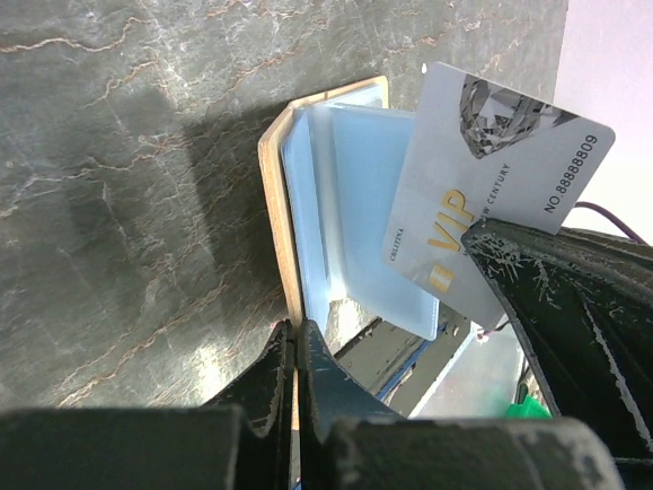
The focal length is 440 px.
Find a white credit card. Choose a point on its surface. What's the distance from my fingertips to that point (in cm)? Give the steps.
Where the fingertips would meet: pixel (296, 330), depth ≈ 14.9 cm
White credit card: pixel (494, 152), depth ≈ 13.2 cm
Forward = object depth - fingertip depth = 13.2 - 14.9 = -1.7 cm
Right of the fingertips ≈ 6.0 cm
Down from the fingertips ≈ -5.6 cm
Total distance = √(forward² + right² + down²) = √((-1.7)² + 6.0² + (-5.6)²) = 8.4 cm
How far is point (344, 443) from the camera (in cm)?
3.3
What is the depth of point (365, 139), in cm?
16.8
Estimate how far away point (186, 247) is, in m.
0.16
